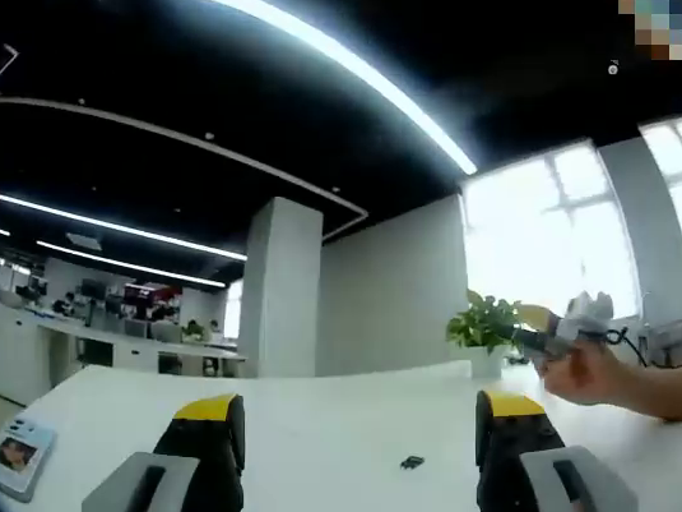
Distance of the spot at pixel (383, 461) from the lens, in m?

0.258 m from the camera.

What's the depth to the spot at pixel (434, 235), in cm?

261.6 cm from the camera.

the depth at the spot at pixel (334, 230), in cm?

It's 381.1 cm away.

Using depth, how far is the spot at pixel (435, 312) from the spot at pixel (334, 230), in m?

Just about 1.943 m.

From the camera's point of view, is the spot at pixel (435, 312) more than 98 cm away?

yes

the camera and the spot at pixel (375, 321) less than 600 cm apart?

yes

